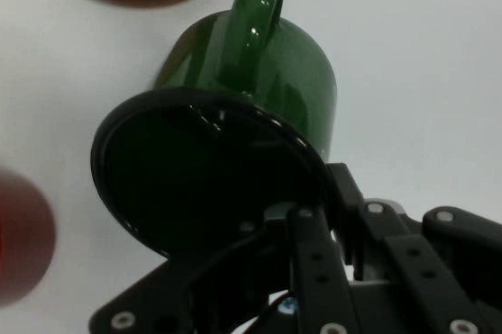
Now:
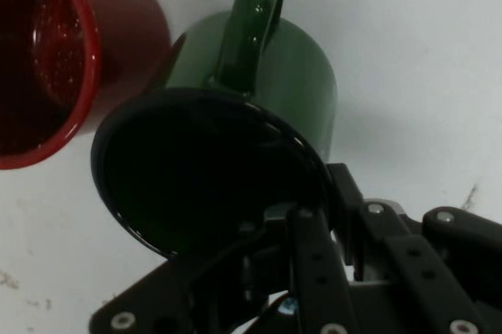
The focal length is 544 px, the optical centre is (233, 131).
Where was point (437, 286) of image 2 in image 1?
on the gripper
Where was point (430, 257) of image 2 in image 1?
on the gripper
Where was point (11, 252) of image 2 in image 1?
out of view
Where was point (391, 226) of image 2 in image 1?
on the gripper
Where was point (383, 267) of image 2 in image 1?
on the gripper
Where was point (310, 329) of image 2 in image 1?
on the gripper
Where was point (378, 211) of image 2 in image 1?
on the gripper
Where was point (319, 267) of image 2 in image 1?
on the gripper
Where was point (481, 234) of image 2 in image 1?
on the gripper
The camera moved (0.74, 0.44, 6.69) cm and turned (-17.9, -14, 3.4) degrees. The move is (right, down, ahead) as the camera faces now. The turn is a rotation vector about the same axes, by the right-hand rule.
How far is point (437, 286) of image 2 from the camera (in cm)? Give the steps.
Match in image 1: it moves with the camera, so can't triangulate
Estimated depth ≈ 10.4 cm
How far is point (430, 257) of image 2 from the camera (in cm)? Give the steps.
Match in image 1: it moves with the camera, so can't triangulate
Estimated depth ≈ 11.5 cm
